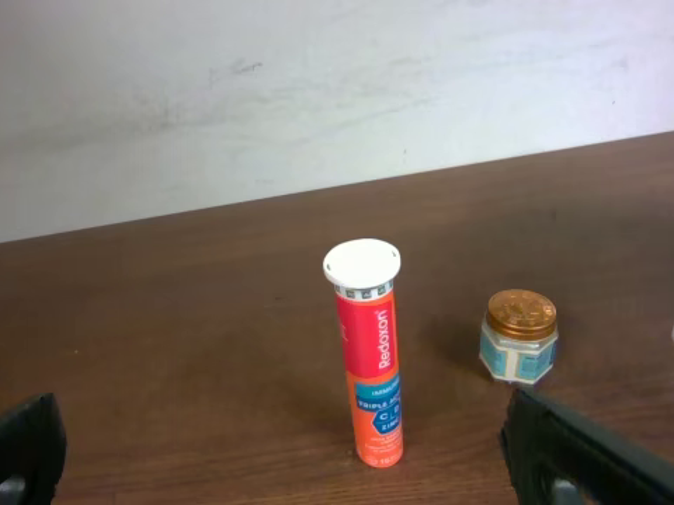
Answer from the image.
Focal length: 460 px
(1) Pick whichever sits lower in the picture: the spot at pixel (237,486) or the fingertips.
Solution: the spot at pixel (237,486)
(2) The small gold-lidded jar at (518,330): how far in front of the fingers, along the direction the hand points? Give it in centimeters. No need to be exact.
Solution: 15
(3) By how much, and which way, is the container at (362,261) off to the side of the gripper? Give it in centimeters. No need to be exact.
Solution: 3 to the right
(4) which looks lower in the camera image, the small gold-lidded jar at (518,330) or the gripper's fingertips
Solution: the gripper's fingertips
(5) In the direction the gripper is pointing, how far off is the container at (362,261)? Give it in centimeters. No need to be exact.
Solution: 11
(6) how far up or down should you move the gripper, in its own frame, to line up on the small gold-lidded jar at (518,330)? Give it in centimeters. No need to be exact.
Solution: 9 down
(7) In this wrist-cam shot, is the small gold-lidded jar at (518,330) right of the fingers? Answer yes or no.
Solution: yes
